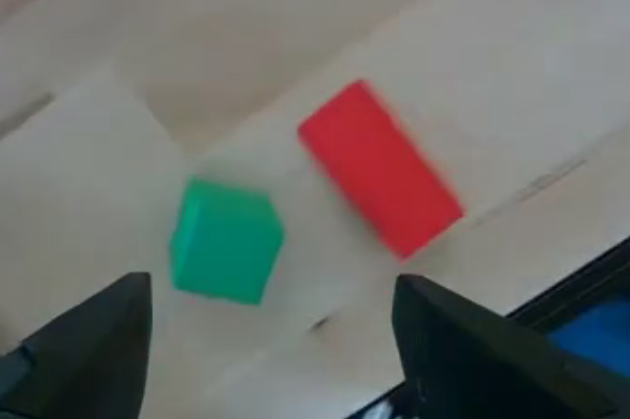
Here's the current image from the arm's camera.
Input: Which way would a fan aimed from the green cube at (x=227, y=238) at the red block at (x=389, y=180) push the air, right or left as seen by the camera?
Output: right
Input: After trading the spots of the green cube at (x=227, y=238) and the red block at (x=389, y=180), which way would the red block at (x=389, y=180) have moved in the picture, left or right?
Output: left
